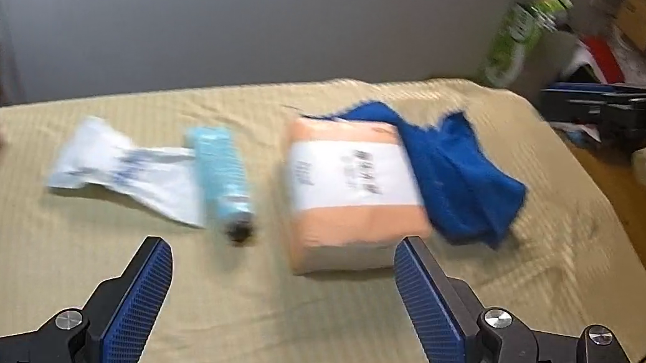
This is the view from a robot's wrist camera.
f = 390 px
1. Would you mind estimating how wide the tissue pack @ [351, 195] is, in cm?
About 8.8 centimeters.
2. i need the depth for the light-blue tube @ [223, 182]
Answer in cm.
About 26.2 centimeters.
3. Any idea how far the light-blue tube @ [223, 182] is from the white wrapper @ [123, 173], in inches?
My estimate is 2.9 inches.
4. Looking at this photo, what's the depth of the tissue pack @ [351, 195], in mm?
235 millimeters, roughly.
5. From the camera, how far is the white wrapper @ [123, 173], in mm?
About 257 millimeters from the camera.
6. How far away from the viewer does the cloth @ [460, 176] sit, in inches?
I'd estimate 10.6 inches.
